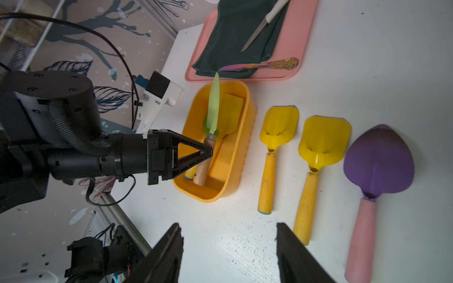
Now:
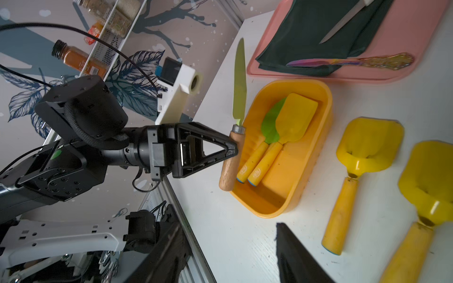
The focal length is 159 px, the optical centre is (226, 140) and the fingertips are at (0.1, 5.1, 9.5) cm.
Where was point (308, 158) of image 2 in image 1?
[238, 142]
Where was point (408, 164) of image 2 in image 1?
[302, 134]
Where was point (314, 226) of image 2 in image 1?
[252, 199]
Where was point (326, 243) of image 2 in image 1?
[260, 207]
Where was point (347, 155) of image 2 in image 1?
[266, 135]
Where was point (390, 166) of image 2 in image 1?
[293, 137]
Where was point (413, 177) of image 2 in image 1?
[305, 142]
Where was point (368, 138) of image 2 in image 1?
[278, 120]
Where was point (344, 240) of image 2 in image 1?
[272, 201]
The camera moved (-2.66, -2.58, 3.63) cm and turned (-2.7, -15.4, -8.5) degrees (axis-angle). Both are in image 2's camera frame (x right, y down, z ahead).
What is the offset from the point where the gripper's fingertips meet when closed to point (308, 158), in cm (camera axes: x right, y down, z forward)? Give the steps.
Match in image 1: (238, 142)
Lens distortion: small
Corrected for the turn = (238, 142) rotated by (2.7, 15.4, 8.5) degrees = (283, 140)
Disparity in x = 283 - 308 = -25 px
Pixels from centre = 283 - 226 = 57 px
Depth = (focal length · move right - pixels from centre · move ahead) / disparity = (159 · (-2.66) - 57 · 3.63) / (-25) = (-422.94 - 206.91) / (-25) = -629.85 / (-25) = 25.2 cm
Right of the camera ≈ 13.0 cm
Down from the camera ≈ 2.6 cm
Offset = (right, down, depth) - fingertips = (13.0, 2.6, 25.2) - (0.1, 5.1, 9.5) = (12.9, -2.5, 15.7) cm
Between the fingers? no
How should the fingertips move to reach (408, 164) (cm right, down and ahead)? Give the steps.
Match in image 1: (302, 134)
Lens distortion: small
Corrected for the turn = (302, 134) rotated by (2.7, 15.4, 8.5) degrees = (365, 142)
Disparity in x = 365 - 408 = -43 px
Pixels from centre = 365 - 226 = 139 px
Depth = (focal length · move right - pixels from centre · move ahead) / disparity = (159 · (-2.66) - 139 · 3.63) / (-43) = (-422.94 - 504.57) / (-43) = -927.51 / (-43) = 21.6 cm
Right of the camera ≈ 24.7 cm
Down from the camera ≈ 3.1 cm
Offset = (right, down, depth) - fingertips = (24.7, 3.1, 21.6) - (0.1, 5.1, 9.5) = (24.6, -2.0, 12.1) cm
Between the fingers? no
